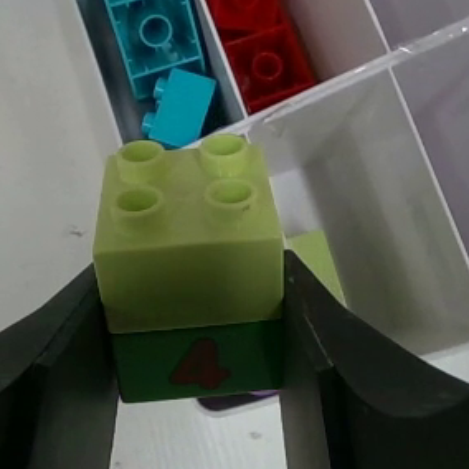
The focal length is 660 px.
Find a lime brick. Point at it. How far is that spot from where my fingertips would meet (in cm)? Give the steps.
Where the fingertips would meet: pixel (201, 267), depth ≈ 14.9 cm
Lime brick: pixel (190, 236), depth ≈ 10.8 cm
Forward = object depth - fingertip depth = 10.8 - 14.9 = -4.1 cm
Right of the fingertips ≈ 0.0 cm
Down from the fingertips ≈ -1.0 cm
Straight-line distance = √(forward² + right² + down²) = √((-4.1)² + 0.0² + (-1.0)²) = 4.2 cm
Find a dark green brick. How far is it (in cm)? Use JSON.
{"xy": [233, 359], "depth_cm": 12.2}
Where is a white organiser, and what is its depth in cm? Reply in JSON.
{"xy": [450, 157], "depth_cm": 29.6}
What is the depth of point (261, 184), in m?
0.119
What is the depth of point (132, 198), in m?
0.114
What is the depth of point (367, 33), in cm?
22.9
